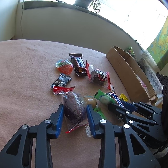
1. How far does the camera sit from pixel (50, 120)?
~7.4 centimetres
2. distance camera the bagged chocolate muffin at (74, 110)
~10.2 centimetres
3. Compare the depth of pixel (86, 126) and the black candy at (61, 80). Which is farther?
the black candy at (61, 80)
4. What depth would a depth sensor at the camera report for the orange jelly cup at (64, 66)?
~17.8 centimetres
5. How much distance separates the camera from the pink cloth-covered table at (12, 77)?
~11.6 centimetres
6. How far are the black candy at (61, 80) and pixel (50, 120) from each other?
~9.6 centimetres
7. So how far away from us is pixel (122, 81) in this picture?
~26.4 centimetres
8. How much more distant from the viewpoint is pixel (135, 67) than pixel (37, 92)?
~22.3 centimetres
